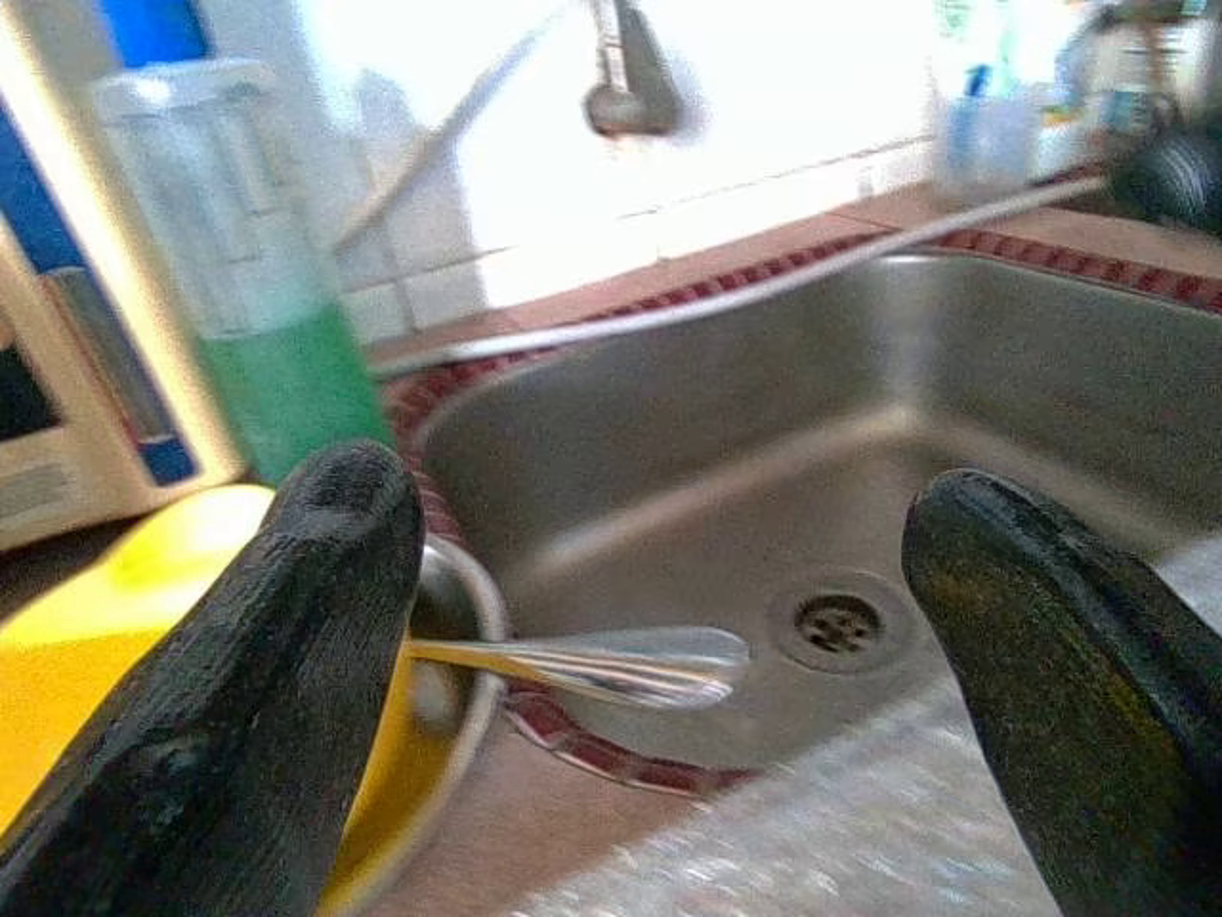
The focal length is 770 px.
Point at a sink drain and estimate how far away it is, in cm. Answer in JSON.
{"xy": [842, 621], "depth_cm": 45.2}
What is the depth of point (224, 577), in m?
0.07
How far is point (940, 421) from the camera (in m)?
0.56
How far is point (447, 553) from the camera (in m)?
0.24
